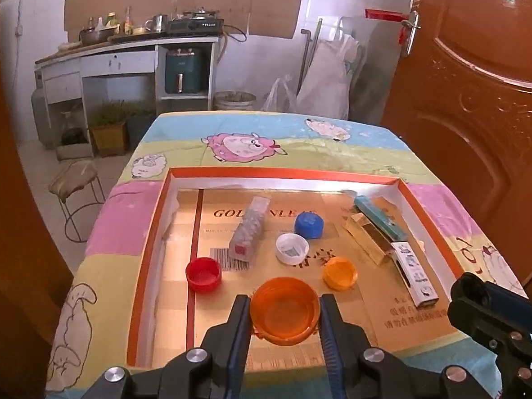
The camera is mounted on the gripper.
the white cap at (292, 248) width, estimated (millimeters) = 32
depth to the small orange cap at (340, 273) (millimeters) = 243
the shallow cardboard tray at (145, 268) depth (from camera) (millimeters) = 198
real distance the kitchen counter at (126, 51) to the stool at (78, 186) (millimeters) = 847
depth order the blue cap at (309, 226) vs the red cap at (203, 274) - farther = blue cap
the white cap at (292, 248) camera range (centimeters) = 26
